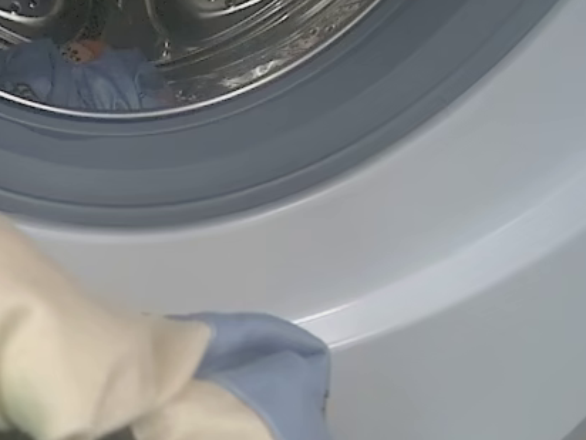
Measure the straight-line distance from point [258, 164] to point [482, 90]. Report lengths in cm. Number only. -> 8.5
Between point [339, 43] and point [542, 321], how far is it? Report lengths in cm. Number only. -> 15.2
Say whether point [258, 164] is located less than 14 cm from the camera that shot this. -> no
i need the depth for point [482, 90]
Report lengths in cm. Number only. -> 30.0
How far does point [568, 211] lie from the point of view of this shot? Report lengths in cm. Number only. -> 32.1
Is point [88, 218] located more distant from the camera compared to point [542, 321]? -> no
In this picture, how far from the camera is point [339, 43]? Report lengths in cm. Number only. -> 32.2
how far away is point [317, 281] from point [568, 211]
Report lengths in cm. Number only. -> 10.0
